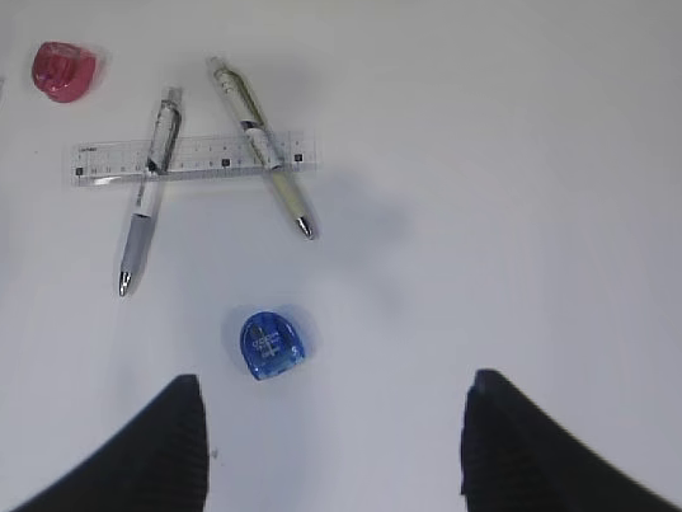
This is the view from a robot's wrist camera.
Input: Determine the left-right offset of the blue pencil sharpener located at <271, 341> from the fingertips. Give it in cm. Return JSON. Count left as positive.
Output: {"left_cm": 3.3}
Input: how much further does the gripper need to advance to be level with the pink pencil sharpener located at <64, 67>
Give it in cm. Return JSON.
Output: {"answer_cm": 35.6}
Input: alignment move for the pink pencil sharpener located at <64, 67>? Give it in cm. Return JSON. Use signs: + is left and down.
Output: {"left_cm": 17.7, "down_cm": -1.4}
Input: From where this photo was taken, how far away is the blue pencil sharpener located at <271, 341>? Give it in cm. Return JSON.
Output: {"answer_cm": 39.3}
